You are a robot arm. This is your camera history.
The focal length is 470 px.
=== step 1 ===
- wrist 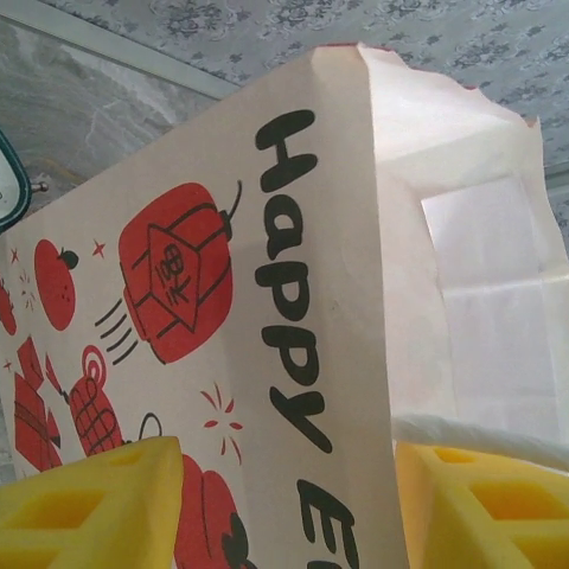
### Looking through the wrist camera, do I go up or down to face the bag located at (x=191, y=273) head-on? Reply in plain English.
In the wrist camera frame, the gripper points at the bag located at (x=191, y=273) by going up.

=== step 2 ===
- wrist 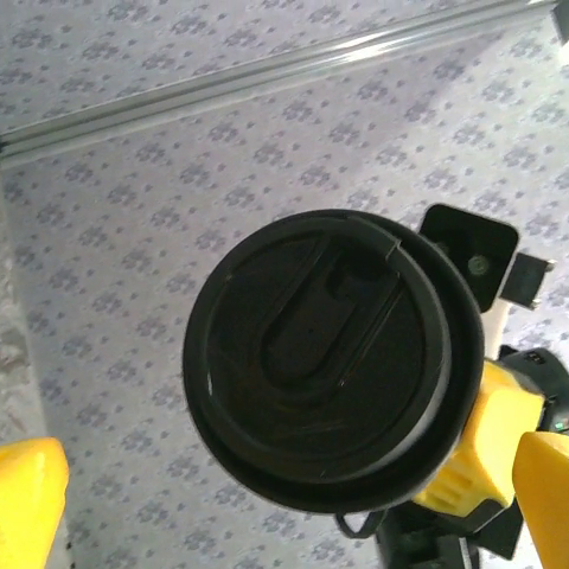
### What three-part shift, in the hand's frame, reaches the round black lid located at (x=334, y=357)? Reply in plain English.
For the tool tip to get to the round black lid located at (x=334, y=357), move it 1.2 centimeters right, 0.4 centimeters up and 3.1 centimeters forward.

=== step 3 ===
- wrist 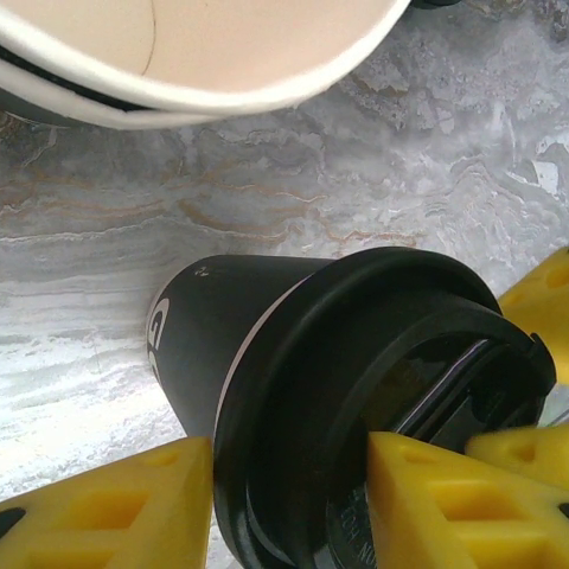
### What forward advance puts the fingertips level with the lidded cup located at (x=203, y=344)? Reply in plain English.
For the fingertips to be even with the lidded cup located at (x=203, y=344), the arm must advance 3.6 centimeters.

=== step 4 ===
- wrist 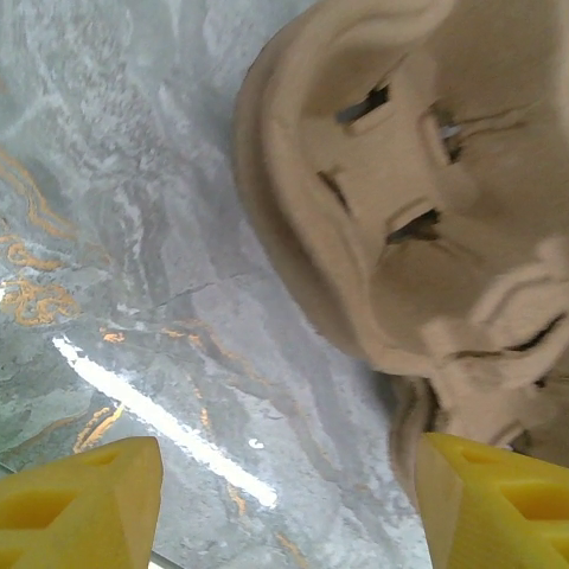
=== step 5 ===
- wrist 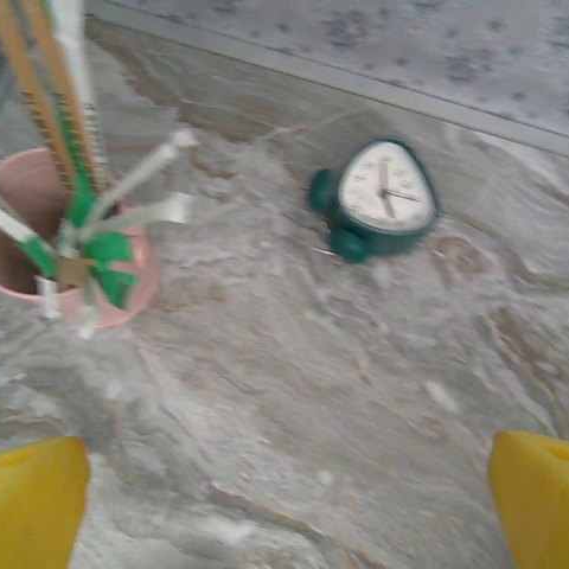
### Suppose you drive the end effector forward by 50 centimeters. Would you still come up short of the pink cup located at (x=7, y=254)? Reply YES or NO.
NO

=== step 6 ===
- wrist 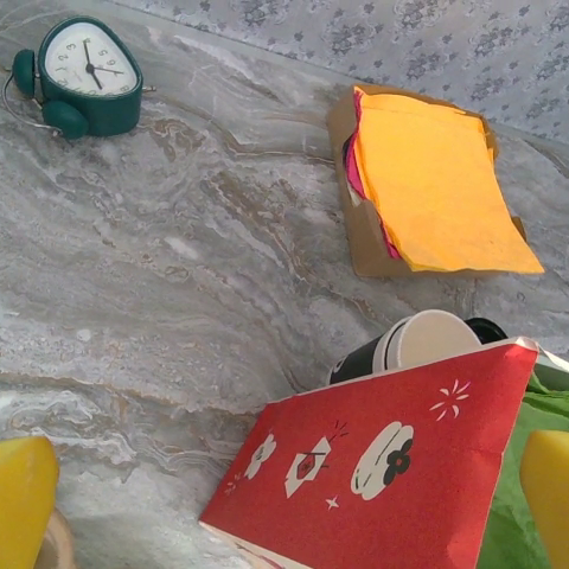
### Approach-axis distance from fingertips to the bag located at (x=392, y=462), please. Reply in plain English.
For the fingertips to be even with the bag located at (x=392, y=462), the arm must advance 8.3 centimeters.

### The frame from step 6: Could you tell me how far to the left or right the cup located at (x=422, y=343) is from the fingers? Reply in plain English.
With respect to the gripper tips, the lateral displacement of the cup located at (x=422, y=343) is 10.3 centimeters right.

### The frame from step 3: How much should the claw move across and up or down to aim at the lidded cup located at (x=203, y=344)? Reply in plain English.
Before approaching the lidded cup located at (x=203, y=344), the arm must first move 2.2 centimeters left and 0.4 centimeters up.

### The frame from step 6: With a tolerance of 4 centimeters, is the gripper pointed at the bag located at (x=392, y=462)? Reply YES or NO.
NO

